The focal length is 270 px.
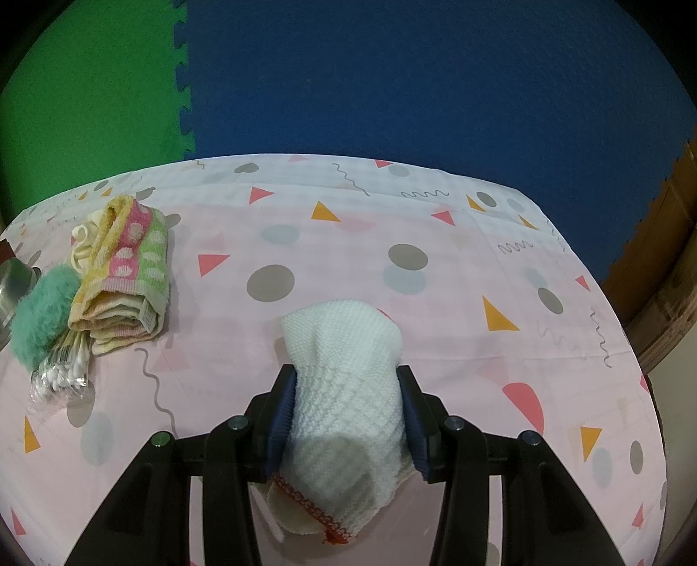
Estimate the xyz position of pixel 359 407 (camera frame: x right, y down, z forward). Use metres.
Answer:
(0.006, 0.037, 0.089)

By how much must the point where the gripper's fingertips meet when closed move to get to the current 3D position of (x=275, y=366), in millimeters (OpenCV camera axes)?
(-35, -3, 1)

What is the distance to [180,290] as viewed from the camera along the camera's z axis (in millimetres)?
157

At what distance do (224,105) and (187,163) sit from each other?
97 millimetres

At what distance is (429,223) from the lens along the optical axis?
9.34 inches

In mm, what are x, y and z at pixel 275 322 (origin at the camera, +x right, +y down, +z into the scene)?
(-39, 12, 148)

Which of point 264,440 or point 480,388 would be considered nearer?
point 264,440

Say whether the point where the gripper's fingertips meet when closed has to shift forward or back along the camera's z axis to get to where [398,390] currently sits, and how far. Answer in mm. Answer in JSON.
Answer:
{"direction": "back", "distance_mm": 30}

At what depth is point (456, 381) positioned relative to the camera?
132 millimetres

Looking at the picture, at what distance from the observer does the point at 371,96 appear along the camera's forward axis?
269 mm

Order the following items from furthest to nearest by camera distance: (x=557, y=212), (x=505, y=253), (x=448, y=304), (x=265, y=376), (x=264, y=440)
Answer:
(x=557, y=212) → (x=505, y=253) → (x=448, y=304) → (x=265, y=376) → (x=264, y=440)

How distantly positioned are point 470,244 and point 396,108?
0.703 ft

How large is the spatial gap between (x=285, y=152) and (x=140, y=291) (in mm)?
294

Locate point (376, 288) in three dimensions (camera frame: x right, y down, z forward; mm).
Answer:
(21, -8, 173)

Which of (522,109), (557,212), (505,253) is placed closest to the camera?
(505,253)

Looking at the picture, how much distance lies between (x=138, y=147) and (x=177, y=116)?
9.3 cm

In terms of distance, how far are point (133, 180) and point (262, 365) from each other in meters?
0.37

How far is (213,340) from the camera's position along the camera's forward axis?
5.35 inches

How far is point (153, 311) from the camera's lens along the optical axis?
0.404 feet

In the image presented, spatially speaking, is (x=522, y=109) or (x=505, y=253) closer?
(x=505, y=253)

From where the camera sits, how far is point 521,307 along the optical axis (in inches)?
6.97

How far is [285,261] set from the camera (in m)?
0.18

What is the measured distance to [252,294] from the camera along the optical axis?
16.0 centimetres

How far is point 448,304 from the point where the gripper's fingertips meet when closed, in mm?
87

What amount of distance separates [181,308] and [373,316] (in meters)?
0.12

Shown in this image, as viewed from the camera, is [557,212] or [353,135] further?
[557,212]

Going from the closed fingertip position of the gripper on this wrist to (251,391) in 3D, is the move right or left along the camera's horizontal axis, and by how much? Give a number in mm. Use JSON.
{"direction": "left", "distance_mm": 46}
